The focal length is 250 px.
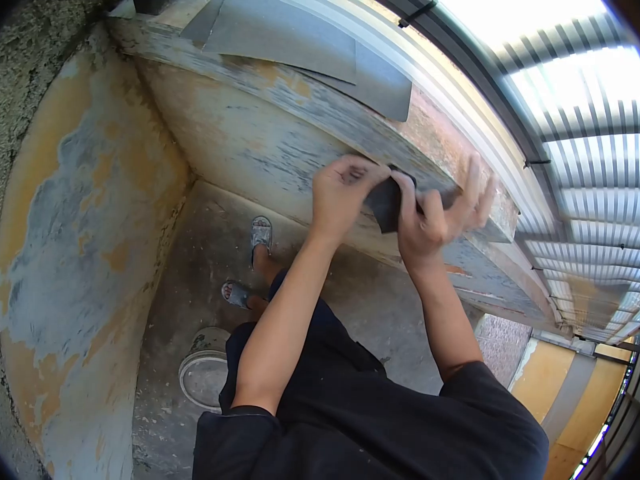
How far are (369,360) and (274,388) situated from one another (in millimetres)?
267

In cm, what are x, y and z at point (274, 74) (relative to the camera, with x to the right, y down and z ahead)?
(-4.1, -15.7, 19.3)

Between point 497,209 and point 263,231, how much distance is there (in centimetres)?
108.9

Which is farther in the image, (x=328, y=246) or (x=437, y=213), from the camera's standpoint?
(x=328, y=246)

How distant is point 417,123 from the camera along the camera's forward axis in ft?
0.757

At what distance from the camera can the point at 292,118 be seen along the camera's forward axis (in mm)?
300

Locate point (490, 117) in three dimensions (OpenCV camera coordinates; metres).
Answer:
(0.185, -0.131, 0.193)

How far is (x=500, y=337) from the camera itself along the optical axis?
2.722 meters

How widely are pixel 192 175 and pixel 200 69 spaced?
2.970 ft

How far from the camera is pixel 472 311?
2.155 meters

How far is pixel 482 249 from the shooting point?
495 millimetres

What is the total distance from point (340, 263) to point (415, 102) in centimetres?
135.2

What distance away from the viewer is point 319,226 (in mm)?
317

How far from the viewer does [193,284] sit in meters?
1.170

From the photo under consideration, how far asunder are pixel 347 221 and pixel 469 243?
347 millimetres

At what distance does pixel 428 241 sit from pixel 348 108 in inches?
7.02

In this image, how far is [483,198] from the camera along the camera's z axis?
0.233 m

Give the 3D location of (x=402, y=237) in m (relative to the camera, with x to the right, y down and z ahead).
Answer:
(0.110, -0.003, 0.317)

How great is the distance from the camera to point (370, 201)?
16.23 inches
